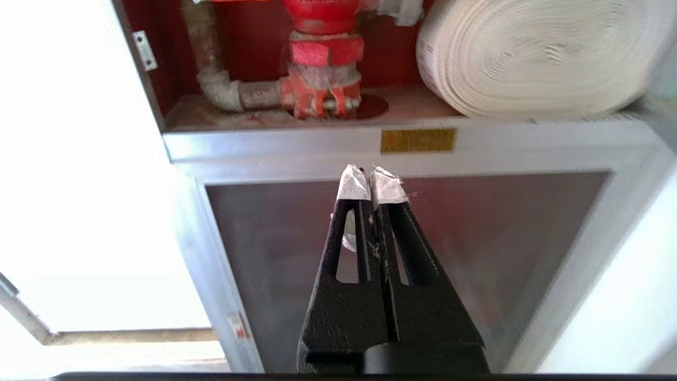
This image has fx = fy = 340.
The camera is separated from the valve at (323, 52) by 40.4 centimeters.
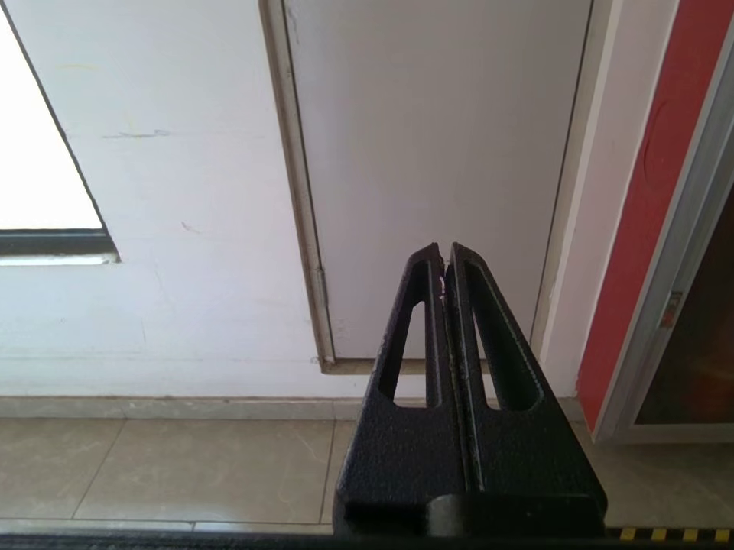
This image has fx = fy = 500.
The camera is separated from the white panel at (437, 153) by 98.3 centimeters.
